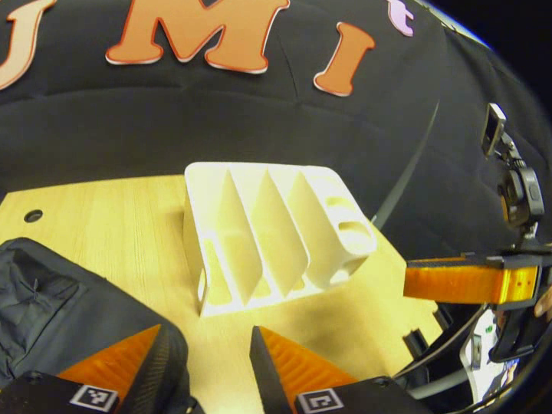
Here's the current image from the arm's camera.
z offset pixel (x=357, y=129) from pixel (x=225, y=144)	6.5 in
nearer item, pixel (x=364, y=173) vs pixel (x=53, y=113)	pixel (x=53, y=113)
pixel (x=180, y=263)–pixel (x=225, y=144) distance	15.5 in
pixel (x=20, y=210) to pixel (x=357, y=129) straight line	44.2 in
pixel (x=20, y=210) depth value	15.6 in
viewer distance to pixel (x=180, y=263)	18.0 in
